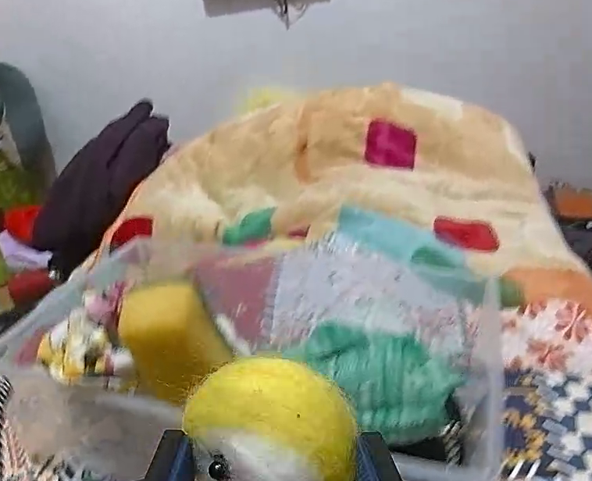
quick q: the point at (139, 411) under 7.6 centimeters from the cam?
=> nope
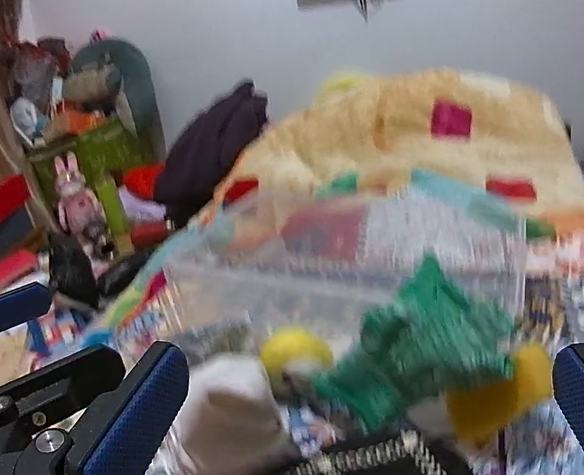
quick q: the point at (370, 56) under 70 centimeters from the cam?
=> nope
